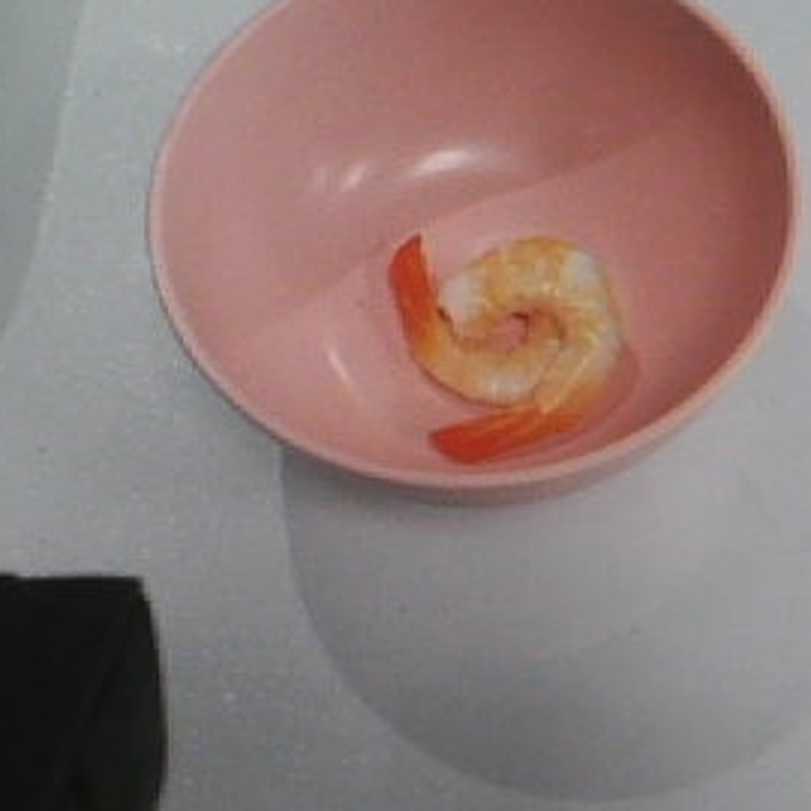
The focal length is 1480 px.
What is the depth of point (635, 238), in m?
0.348
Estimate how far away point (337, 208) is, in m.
0.355
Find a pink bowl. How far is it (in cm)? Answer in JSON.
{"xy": [467, 94], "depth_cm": 35.9}
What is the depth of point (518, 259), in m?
0.338
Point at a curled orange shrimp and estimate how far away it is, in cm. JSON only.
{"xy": [521, 334], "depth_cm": 34.2}
